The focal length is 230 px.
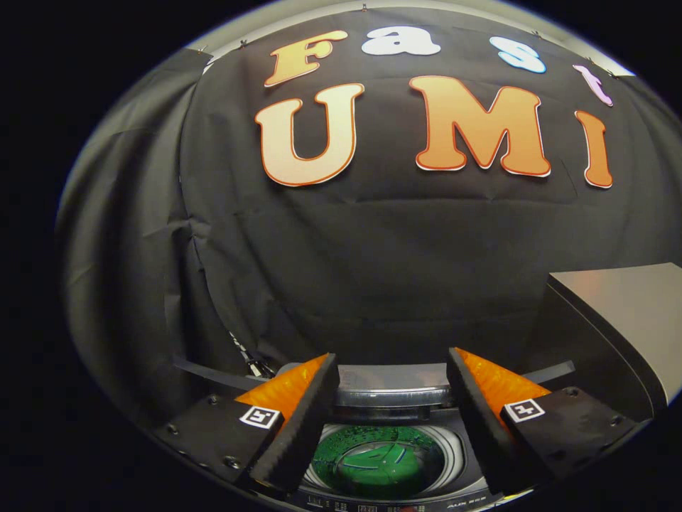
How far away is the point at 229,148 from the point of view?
0.582 metres

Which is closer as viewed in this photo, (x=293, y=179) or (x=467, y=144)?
(x=467, y=144)

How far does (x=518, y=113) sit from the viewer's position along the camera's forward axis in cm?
32.7

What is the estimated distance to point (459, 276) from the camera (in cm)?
53.3

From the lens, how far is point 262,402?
0.082 meters

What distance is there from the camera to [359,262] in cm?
59.8

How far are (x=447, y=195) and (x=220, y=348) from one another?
2.938 feet

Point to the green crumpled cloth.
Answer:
(377,462)

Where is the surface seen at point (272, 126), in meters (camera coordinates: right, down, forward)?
(-0.218, -0.411, 0.523)

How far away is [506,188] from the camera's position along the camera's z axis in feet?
1.382

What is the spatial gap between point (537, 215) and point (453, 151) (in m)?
0.290

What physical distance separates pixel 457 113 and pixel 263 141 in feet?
1.700

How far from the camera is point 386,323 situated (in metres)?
0.643

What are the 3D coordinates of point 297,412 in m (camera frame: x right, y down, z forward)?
(-0.025, 0.079, 0.078)

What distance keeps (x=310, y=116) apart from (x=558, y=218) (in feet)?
2.402

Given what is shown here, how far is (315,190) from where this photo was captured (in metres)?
0.565

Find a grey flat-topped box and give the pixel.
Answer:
(640,313)

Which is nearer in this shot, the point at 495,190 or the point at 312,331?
the point at 495,190

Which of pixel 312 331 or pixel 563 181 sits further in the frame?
pixel 312 331
